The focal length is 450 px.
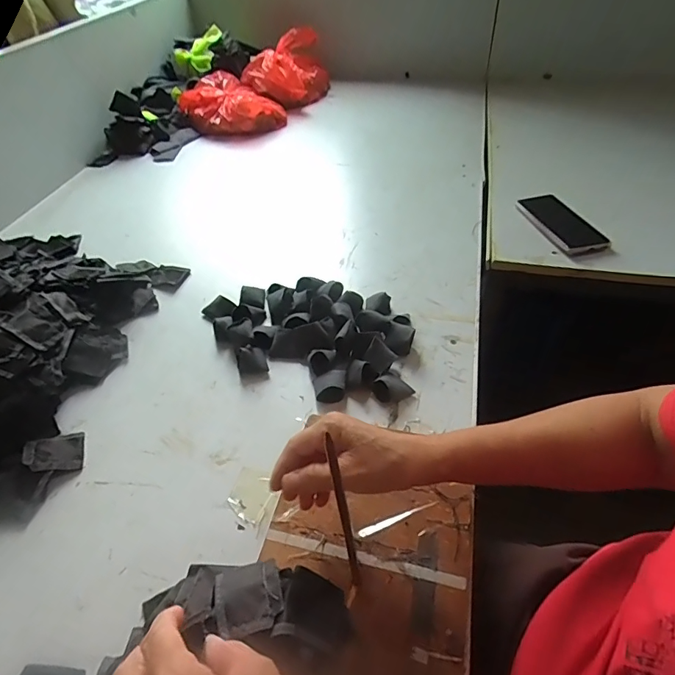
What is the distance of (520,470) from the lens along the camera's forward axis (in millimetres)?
359

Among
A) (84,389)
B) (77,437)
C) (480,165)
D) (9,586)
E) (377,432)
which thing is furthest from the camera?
(480,165)

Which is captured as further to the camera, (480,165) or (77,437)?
(480,165)

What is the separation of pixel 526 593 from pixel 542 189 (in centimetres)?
118.6

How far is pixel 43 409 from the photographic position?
0.497 m

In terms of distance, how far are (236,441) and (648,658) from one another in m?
0.381

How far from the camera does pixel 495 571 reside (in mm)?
425

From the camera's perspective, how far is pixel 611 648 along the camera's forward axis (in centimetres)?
28.1

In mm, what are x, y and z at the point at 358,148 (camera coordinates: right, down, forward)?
(47, -425, 1001)

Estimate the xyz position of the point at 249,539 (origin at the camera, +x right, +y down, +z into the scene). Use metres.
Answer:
(-0.082, 0.189, 0.416)

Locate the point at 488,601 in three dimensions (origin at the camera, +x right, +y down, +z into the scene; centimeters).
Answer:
(14.0, 24.4, 41.2)

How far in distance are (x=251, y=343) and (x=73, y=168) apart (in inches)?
29.00

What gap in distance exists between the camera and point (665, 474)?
0.356 metres

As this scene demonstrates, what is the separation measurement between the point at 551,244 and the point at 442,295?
201 mm

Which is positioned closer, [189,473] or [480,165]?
[189,473]

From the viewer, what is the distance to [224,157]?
102.6cm

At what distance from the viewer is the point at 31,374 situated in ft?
1.629

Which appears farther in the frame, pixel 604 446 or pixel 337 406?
pixel 337 406

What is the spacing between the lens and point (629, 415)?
355 mm

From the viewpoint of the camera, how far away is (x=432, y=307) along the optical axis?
2.027ft

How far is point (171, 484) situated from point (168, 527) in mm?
45

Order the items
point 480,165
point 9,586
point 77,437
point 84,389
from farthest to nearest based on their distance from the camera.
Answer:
point 480,165
point 84,389
point 77,437
point 9,586

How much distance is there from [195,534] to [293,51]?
1224 mm
